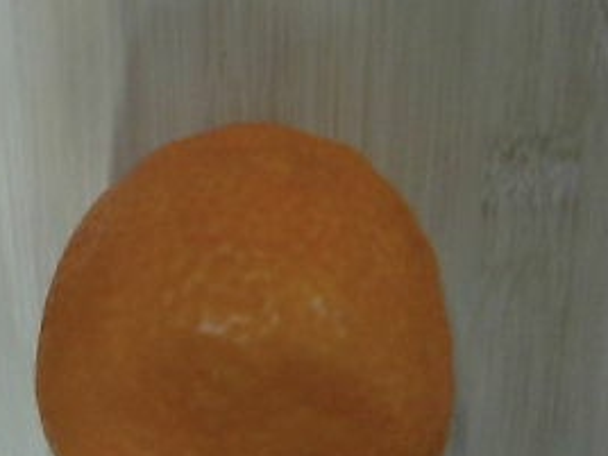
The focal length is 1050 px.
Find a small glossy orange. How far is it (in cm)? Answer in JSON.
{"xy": [246, 348], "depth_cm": 13.0}
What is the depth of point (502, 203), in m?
0.18
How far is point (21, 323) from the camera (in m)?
0.19
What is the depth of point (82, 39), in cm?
17.3
